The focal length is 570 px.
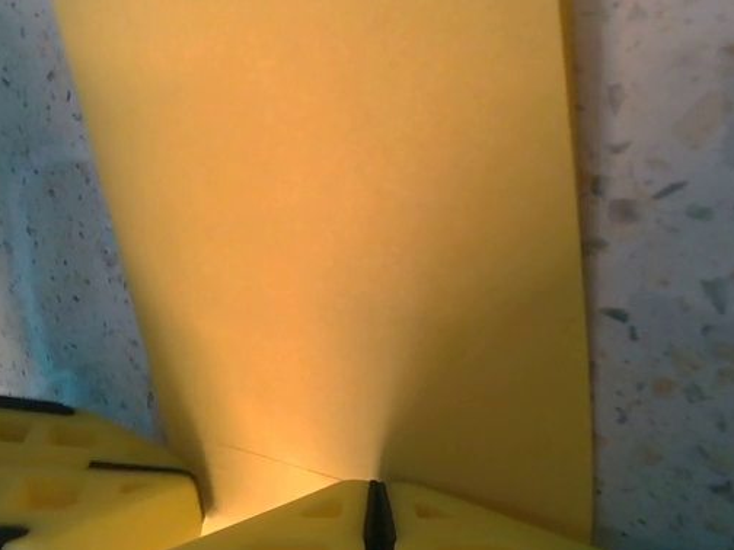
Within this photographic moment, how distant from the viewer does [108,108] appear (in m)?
0.116

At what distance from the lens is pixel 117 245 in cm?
12.7

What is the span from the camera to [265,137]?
90 millimetres

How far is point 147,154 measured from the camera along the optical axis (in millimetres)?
111

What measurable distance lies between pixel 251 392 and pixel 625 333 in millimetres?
68

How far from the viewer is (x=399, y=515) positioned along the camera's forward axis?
7.4 centimetres

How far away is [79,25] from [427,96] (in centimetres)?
8.5

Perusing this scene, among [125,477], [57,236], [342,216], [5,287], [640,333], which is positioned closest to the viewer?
[640,333]

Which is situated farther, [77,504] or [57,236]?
[57,236]

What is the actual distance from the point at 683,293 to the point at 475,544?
38mm

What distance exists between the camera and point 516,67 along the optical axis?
6.5 centimetres

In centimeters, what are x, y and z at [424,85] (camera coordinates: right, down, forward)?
(0.7, -2.3, 7.1)

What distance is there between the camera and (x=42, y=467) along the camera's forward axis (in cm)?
10.8

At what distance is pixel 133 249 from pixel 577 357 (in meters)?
0.094

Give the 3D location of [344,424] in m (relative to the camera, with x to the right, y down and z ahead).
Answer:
(-0.004, 0.025, 0.094)

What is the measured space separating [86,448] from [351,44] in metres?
0.100

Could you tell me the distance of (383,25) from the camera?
7.3cm

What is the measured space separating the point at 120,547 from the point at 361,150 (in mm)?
84

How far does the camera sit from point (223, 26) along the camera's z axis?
0.090 m

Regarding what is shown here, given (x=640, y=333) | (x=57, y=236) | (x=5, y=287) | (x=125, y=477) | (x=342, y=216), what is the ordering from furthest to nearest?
(x=5, y=287) → (x=57, y=236) → (x=125, y=477) → (x=342, y=216) → (x=640, y=333)

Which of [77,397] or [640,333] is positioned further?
[77,397]

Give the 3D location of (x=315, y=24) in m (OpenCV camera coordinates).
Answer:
(-0.007, -0.034, 0.079)

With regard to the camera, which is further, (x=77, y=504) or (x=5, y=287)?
(x=5, y=287)
